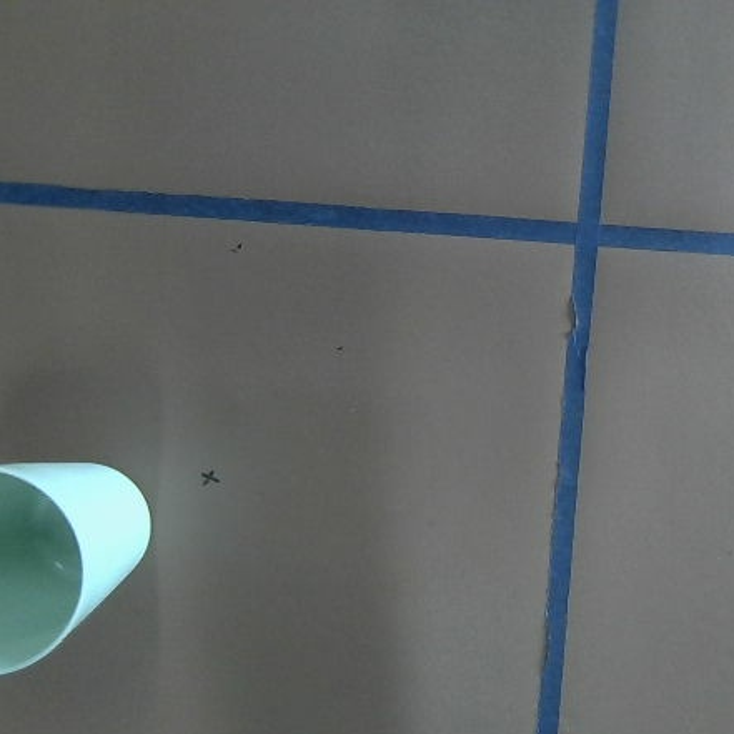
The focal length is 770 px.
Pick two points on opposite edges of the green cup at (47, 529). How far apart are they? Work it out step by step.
Actual span ≈ 7.1 cm
Edges: (47, 463), (47, 653)
Span in pixels = 653 − 463 = 190 px
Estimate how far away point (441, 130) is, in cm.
34.8
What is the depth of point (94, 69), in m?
0.345
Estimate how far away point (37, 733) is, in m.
0.360
